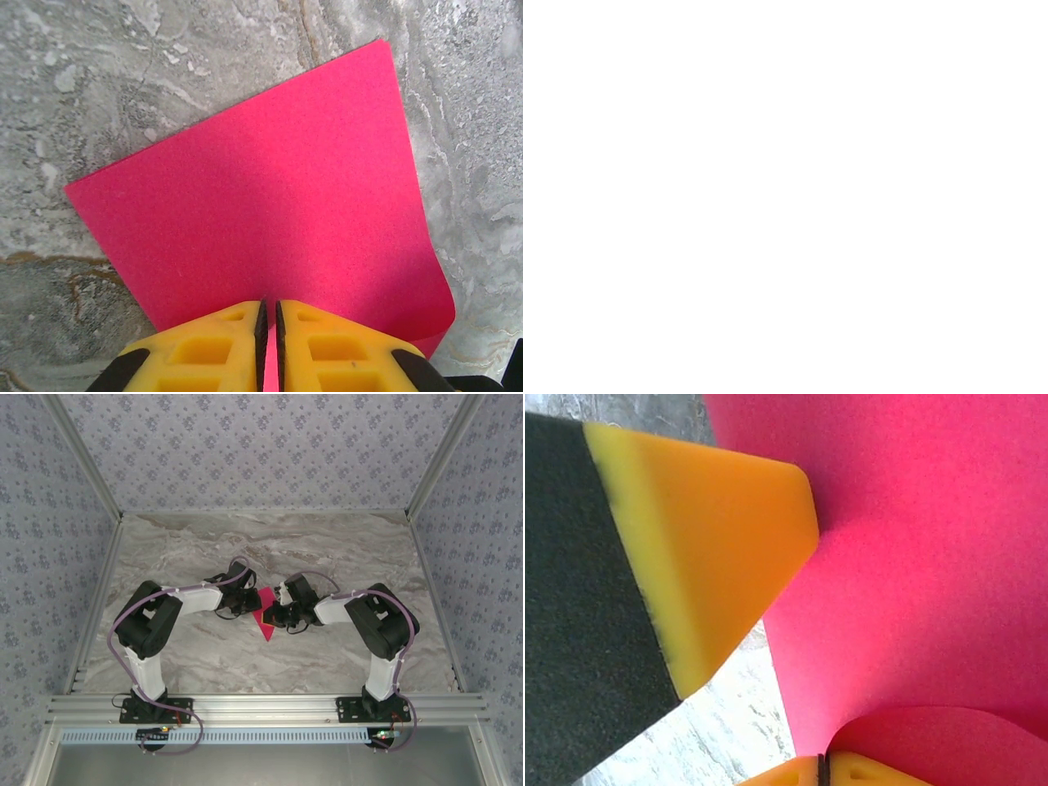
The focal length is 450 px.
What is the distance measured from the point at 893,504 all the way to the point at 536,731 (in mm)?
59

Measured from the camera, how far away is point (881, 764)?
8.1 centimetres

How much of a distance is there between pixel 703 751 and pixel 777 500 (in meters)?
0.109

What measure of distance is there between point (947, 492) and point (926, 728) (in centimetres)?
3.8

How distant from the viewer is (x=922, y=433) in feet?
0.211

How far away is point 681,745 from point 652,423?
112 millimetres

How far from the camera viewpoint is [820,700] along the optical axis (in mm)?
96

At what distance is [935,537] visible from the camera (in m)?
0.066

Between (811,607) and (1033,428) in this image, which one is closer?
(1033,428)

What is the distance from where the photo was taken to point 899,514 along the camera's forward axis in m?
0.070

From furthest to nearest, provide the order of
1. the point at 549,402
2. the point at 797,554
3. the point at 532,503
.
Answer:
the point at 549,402 > the point at 797,554 > the point at 532,503

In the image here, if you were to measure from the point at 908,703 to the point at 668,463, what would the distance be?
0.053 m

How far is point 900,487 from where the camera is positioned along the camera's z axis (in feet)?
0.227

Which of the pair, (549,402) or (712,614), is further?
(549,402)

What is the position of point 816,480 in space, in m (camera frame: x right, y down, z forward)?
(0.006, -0.020, 0.084)

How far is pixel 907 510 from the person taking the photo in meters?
0.069

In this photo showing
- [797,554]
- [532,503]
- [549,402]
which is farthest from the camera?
[549,402]

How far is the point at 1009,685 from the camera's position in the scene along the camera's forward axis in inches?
2.37

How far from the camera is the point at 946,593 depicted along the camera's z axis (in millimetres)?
66

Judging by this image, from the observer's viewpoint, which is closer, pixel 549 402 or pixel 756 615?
pixel 756 615

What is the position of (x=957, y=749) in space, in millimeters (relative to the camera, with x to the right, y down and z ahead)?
(27, 25, 68)

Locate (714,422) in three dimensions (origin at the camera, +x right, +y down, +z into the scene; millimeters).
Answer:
(-17, -40, 110)

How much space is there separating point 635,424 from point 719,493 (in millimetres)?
103
